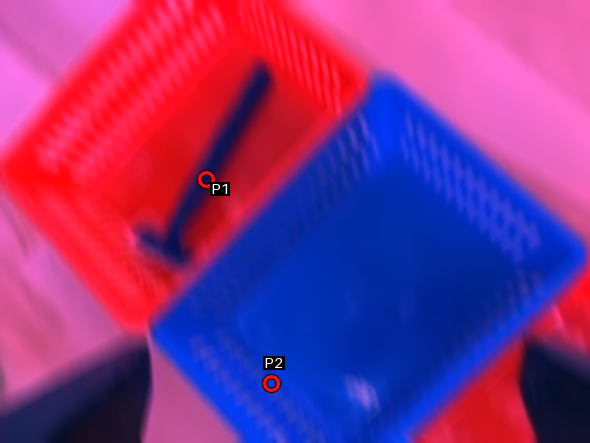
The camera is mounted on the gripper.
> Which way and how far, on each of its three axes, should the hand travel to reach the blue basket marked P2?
You'd move 2.3 cm left, 9.8 cm down and 15.8 cm forward.
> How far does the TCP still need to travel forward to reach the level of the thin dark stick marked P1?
20.1 cm or so.
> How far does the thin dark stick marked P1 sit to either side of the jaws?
Approximately 5.7 cm left.
